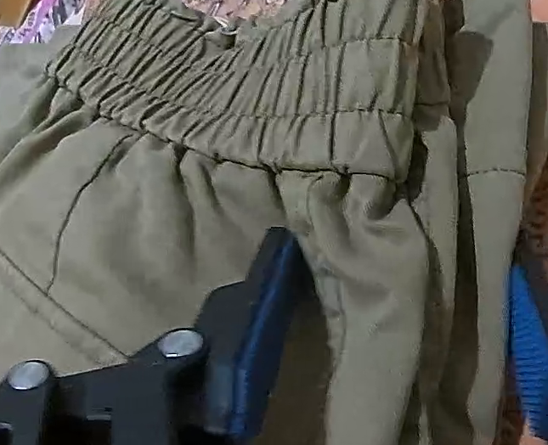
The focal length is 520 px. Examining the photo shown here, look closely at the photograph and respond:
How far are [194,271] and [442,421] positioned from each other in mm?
73

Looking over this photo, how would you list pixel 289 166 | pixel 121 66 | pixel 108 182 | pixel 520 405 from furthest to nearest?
pixel 121 66 > pixel 108 182 > pixel 289 166 > pixel 520 405

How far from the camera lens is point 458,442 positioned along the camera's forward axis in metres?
0.100

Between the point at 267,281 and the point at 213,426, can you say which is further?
the point at 267,281

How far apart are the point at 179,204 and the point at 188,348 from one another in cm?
7.1

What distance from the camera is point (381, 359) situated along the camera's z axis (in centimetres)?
10.4

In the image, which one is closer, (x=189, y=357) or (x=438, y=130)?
(x=189, y=357)

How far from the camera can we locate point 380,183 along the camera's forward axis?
11.7 centimetres

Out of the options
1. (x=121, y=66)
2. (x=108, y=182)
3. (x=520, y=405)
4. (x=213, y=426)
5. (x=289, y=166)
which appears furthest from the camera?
(x=121, y=66)

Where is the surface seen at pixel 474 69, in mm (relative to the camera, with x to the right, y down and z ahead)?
(51, -39, 123)

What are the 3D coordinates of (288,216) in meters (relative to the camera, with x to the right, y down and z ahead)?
(0.004, -0.001, 0.131)

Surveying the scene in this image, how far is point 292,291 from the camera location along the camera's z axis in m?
0.114

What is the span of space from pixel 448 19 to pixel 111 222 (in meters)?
0.115

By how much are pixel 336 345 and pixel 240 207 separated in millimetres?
47

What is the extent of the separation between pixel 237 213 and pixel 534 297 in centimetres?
8.0

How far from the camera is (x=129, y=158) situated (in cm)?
16.5

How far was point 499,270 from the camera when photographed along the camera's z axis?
10.6cm

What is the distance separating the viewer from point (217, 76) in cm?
16.5

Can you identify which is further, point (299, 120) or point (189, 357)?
point (299, 120)

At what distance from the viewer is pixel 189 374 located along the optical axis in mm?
81

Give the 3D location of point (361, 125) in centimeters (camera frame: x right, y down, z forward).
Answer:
(2.0, -2.3, 12.1)

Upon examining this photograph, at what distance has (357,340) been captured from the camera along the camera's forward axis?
0.359 ft

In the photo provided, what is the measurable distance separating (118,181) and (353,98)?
80 millimetres
